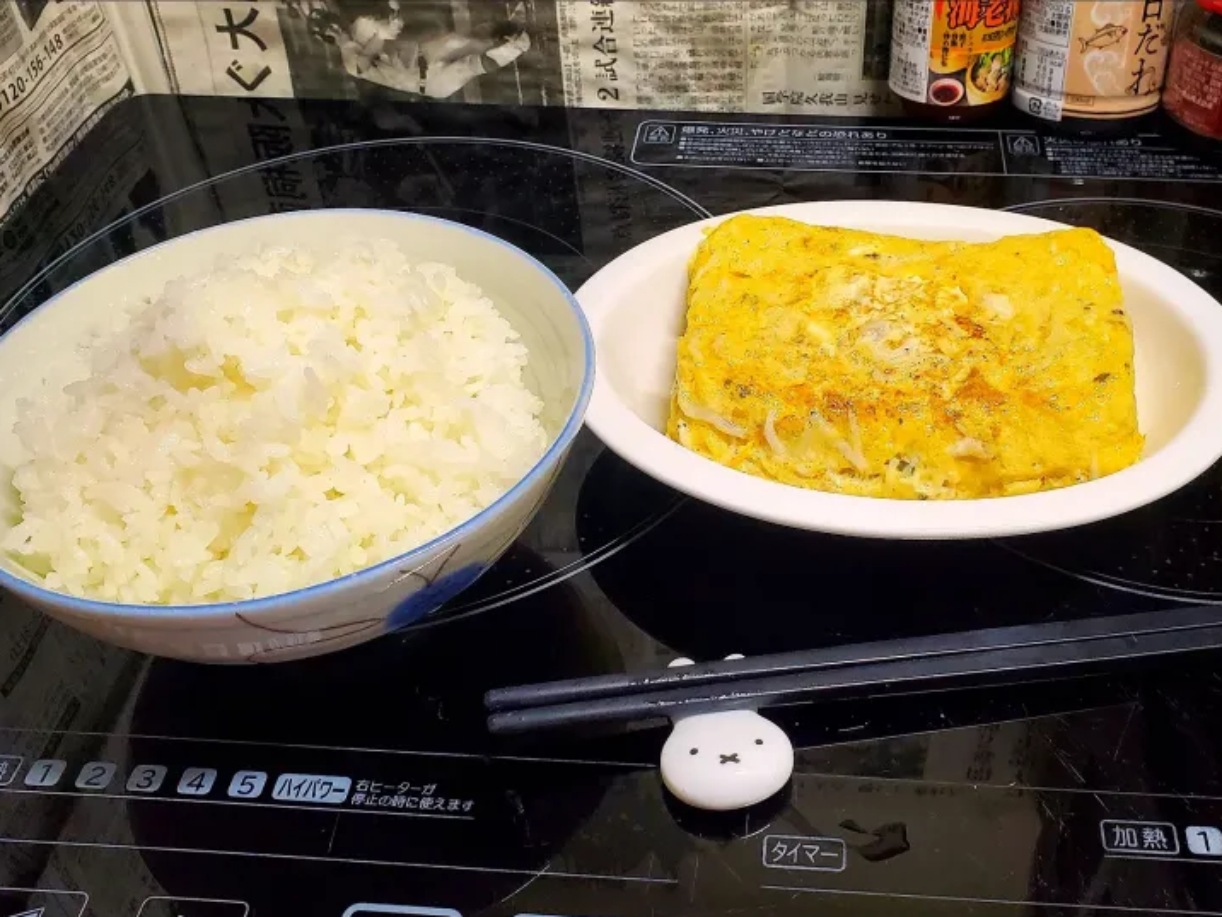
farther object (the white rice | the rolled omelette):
The rolled omelette.
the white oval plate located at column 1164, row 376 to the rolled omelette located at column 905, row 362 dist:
8cm.
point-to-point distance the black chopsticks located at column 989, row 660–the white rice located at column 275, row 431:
17cm.
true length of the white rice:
12cm.
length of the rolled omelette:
12cm.
